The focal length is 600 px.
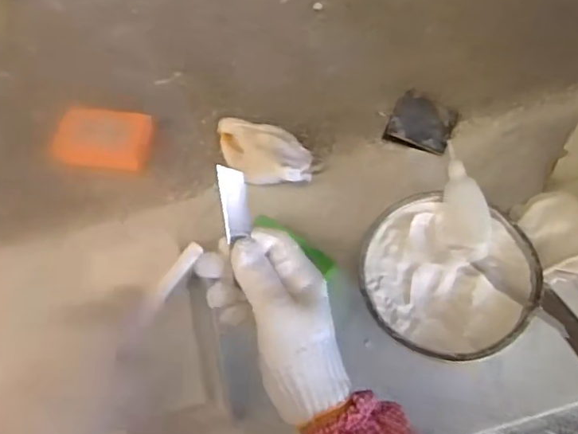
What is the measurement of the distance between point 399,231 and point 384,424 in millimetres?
202

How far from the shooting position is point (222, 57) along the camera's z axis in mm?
757

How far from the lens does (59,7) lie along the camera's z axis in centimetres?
78.5

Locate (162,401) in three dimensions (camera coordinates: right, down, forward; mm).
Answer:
(-95, 143, 481)

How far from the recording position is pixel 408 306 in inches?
21.28

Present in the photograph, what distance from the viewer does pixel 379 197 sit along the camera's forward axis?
628 millimetres

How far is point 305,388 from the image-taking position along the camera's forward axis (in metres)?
0.41

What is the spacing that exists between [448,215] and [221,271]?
234mm

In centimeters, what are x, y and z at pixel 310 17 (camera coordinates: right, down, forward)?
(3.3, -26.4, 79.3)

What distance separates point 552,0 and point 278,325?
65.1 centimetres

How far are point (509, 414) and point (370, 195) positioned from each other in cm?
25.2

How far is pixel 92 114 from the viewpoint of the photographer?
0.67m

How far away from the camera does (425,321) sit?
53.2cm

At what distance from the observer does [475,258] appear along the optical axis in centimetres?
54.7

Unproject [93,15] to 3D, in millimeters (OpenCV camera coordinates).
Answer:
(-240, -255, 785)

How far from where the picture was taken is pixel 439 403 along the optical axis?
540 mm
